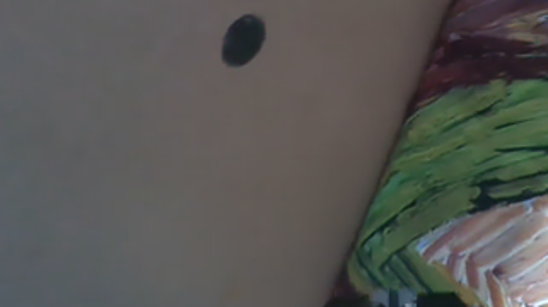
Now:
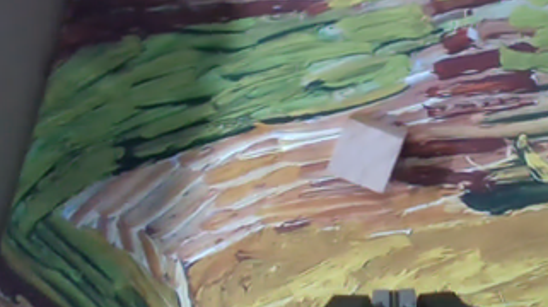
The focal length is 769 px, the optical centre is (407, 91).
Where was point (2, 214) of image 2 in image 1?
[350, 244]
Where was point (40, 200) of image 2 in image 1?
[397, 233]
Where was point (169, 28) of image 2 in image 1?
[534, 74]
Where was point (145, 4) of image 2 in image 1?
[516, 50]
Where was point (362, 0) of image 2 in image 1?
out of view
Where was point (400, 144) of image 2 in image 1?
out of view
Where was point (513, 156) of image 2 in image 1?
out of view
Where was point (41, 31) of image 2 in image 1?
[414, 69]
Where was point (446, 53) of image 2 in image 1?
out of view
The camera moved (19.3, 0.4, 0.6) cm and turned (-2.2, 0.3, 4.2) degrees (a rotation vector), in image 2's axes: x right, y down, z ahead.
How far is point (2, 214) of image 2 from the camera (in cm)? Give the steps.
In image 1: (350, 244)
Lens distortion: small
Without the rotation = (350, 244) rotated by (2.2, -0.3, -4.2) degrees = (357, 217)
Parallax in x = 357 - 2 = 355 px
Pixels from centre = 357 - 407 = -50 px
Depth = (focal length × move right - pixels from centre × move ahead) / parallax = (769 × 19.3 - (-50) × 0.6) / 355 = (14841.7 - (-30)) / 355 = 14871.7 / 355 = 41.9 cm
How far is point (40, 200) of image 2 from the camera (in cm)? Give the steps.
In image 1: (397, 233)
Lens distortion: small
Without the rotation = (397, 233) rotated by (2.2, -0.3, -4.2) degrees = (402, 203)
Parallax in x = 402 - 40 = 362 px
Pixels from centre = 402 - 407 = -5 px
Depth = (focal length × move right - pixels from centre × move ahead) / parallax = (769 × 19.3 - (-5) × 0.6) / 362 = (14841.7 - (-3)) / 362 = 14844.7 / 362 = 41.0 cm
